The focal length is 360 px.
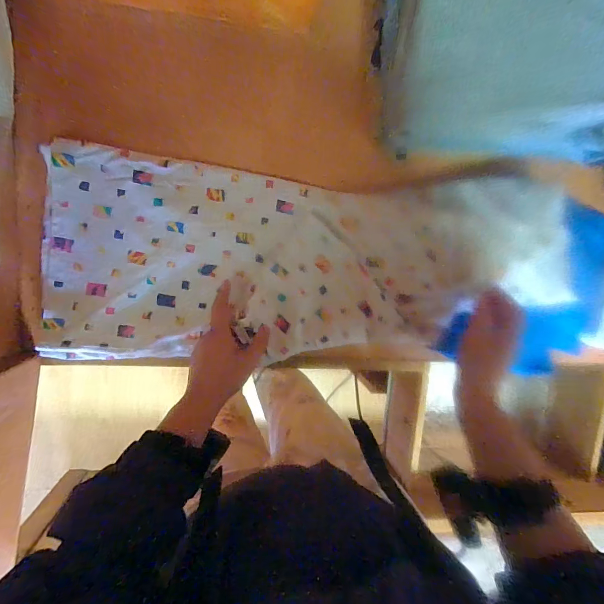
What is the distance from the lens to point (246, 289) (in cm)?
45.2

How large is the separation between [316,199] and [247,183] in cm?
8.9

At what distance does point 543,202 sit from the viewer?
1.438 feet

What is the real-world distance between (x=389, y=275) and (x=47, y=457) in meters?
1.23

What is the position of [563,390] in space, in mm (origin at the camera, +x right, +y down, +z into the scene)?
(548, 185, 748)

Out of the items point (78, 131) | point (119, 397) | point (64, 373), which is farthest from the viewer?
point (119, 397)

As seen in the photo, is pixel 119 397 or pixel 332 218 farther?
pixel 119 397

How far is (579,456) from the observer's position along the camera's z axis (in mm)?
721

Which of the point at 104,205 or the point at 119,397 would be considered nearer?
the point at 104,205

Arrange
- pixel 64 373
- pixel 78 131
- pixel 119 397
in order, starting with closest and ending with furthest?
pixel 78 131 < pixel 64 373 < pixel 119 397

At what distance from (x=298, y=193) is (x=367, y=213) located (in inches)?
3.56

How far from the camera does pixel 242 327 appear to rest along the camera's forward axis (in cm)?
42.0

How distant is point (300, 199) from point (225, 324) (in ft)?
0.60

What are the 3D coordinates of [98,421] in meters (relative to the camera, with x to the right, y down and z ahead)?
(-0.681, 0.401, 1.192)

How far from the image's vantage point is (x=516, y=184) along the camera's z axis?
43.1 cm

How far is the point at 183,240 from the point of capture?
0.44m

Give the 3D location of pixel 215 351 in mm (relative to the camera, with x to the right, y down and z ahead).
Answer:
(-99, 57, 408)

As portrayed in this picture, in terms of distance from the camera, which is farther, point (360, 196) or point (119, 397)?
point (119, 397)

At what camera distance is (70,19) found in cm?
35.8

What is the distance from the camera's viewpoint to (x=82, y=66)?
0.38 meters

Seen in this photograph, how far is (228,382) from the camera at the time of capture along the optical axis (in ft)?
1.30

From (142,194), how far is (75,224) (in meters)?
0.09

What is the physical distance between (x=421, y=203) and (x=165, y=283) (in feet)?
1.11
